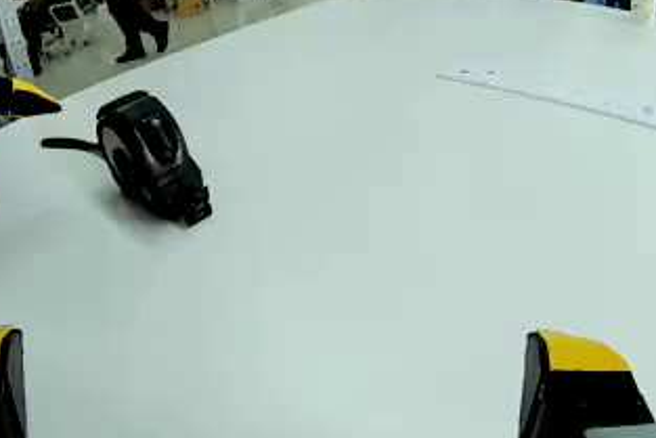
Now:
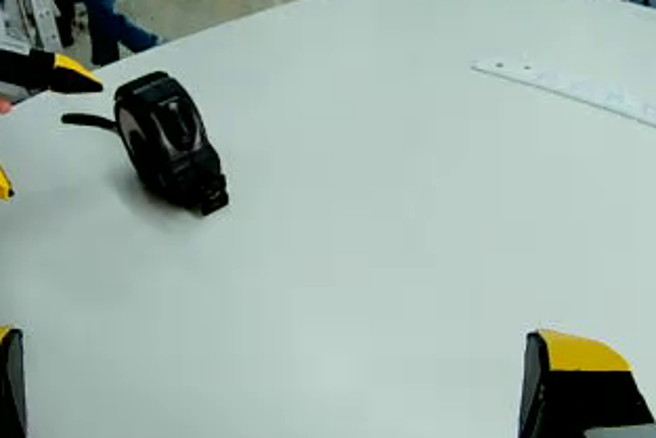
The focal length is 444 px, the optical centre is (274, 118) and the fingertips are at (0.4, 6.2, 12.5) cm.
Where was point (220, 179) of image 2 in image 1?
[203, 191]
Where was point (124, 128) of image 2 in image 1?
[108, 147]
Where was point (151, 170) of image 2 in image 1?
[136, 186]
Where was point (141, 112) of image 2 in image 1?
[125, 129]
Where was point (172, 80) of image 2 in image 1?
[153, 98]
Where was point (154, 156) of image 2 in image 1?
[138, 171]
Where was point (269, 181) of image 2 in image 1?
[251, 192]
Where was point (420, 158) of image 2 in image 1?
[394, 162]
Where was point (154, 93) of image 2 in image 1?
[135, 111]
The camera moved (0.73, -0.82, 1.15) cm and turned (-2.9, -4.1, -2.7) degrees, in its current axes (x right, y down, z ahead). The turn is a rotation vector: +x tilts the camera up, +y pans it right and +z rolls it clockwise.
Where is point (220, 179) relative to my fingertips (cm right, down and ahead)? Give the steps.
Match in image 1: (203, 191)
Lens distortion: small
Without the rotation = (203, 191) rotated by (2.9, 4.1, 2.7) degrees = (233, 165)
Disparity in y = 165 - 179 = -14 px
Pixels from centre = 165 - 118 = 47 px
Depth = (focal length * move down - pixels from centre * move ahead) / disparity = (444 * (-0.82) - 47 * 1.15) / (-14) = (-364.08 - 54.05) / (-14) = -418.13 / (-14) = 29.9 cm
Right of the camera = (x - centre x) * depth / focal length = (220 - 274) * 29.9 / 444 = -3.6 cm
Down from the camera = (y - centre y) * depth / focal length = (179 - 118) * 29.9 / 444 = 4.1 cm
Offset = (right, down, depth) - fingertips = (-3.6, 4.1, 29.9) - (0.4, 6.2, 12.5) = (-4.0, -2.1, 17.4) cm
Is that point where the fingertips would close? no
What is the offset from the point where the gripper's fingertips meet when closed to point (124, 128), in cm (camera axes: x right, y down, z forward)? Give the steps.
Match in image 1: (108, 147)
Lens distortion: too large to triangulate
Estimated depth ≈ 33.2 cm
Right of the camera ≈ -11.6 cm
Down from the camera ≈ 0.8 cm
Offset = (right, down, depth) - fingertips = (-11.6, 0.8, 33.2) - (0.4, 6.2, 12.5) = (-12.0, -5.4, 20.7) cm
Is that point where the fingertips would close? no
